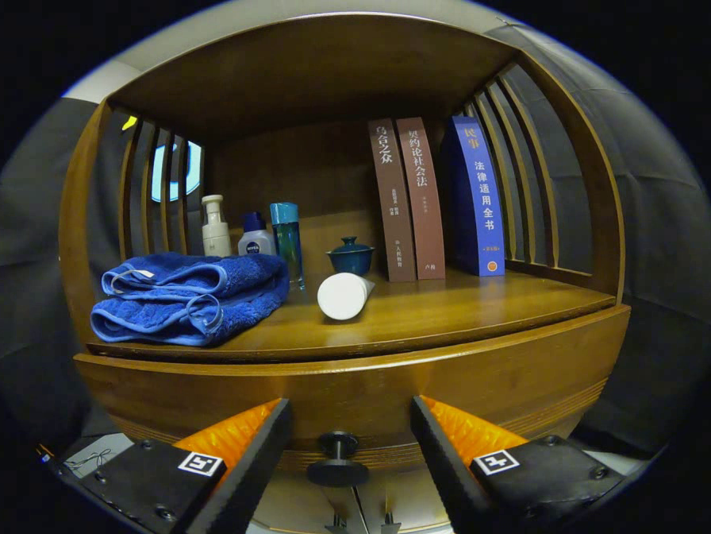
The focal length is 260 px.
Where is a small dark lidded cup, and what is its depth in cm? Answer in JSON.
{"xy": [351, 256], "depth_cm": 36.6}
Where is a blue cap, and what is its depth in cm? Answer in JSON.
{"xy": [253, 221], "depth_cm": 37.7}
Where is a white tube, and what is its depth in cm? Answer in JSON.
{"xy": [343, 295], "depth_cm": 20.0}
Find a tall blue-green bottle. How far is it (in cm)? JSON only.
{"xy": [287, 238], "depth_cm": 35.5}
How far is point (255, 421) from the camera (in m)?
0.11
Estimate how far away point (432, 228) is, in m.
0.31
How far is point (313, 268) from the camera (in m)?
0.50
